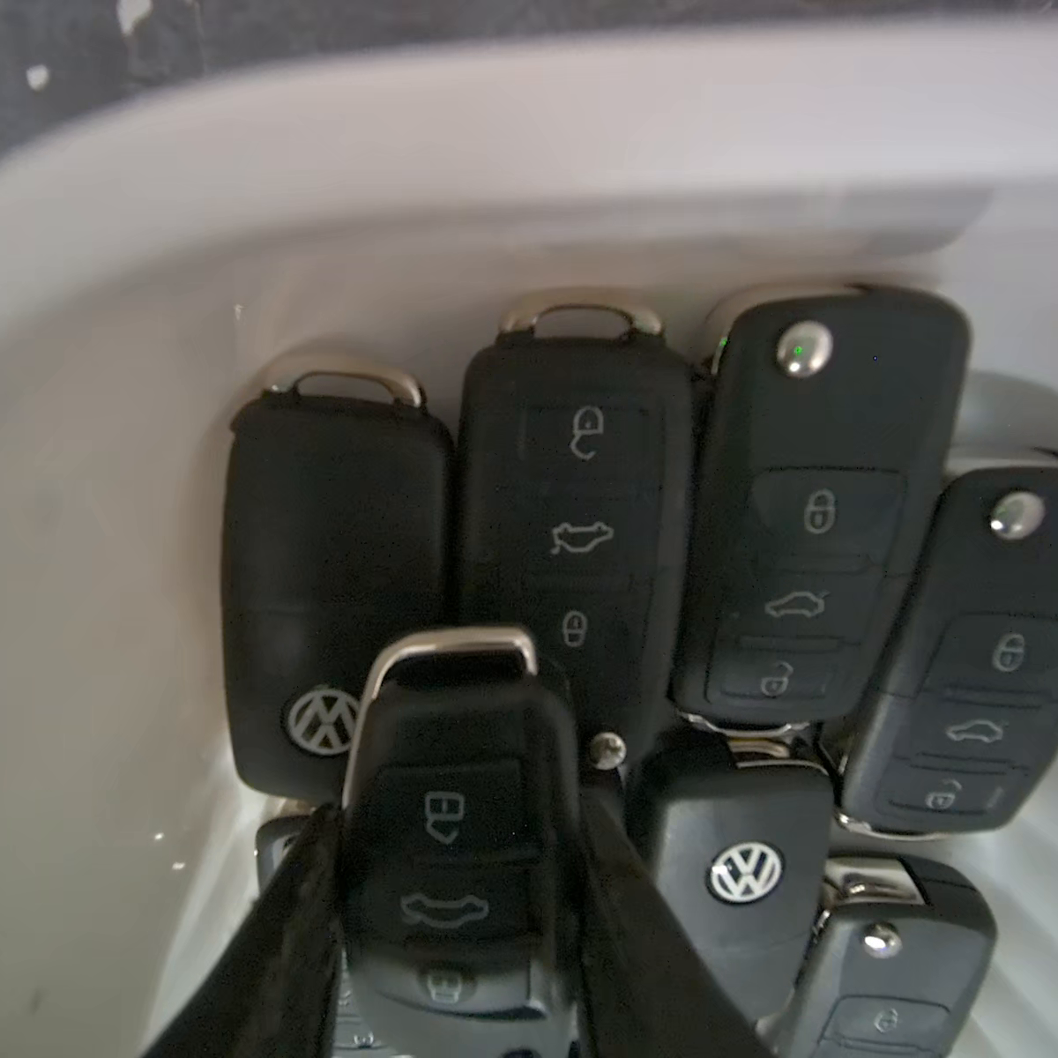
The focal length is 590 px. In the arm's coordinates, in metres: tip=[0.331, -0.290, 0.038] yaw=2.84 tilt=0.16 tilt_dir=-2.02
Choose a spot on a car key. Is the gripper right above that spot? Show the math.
Car key: pixel (460, 862)
Spot straight below the gripper: (457, 841)
Offset right in the image ~ 0.001 m
Offset up in the image ~ 0.015 m (measured in the arm's xy plane; from this camera angle, the point appears below the landing spot)
Image right, in the arm's axes = (cos(yaw), sin(yaw)) = (cos(2.84), sin(2.84)) = (-0.955, 0.297)
Image up, in the arm's axes = (-sin(yaw), cos(yaw)) = (-0.297, -0.955)
Move = offset right * image right + offset up * image up = 0.001 * (-0.955, 0.297) + 0.015 * (-0.297, -0.955) = (-0.005, -0.014) m
Target = tip + move = (0.331, -0.290) + (-0.005, -0.014) = (0.326, -0.304) m
Distance to move = sqrt((-0.005)**2 + (-0.014)**2) = 0.015 m
Lined up (within 0.02 m)? 0.015 < 0.02, so yes
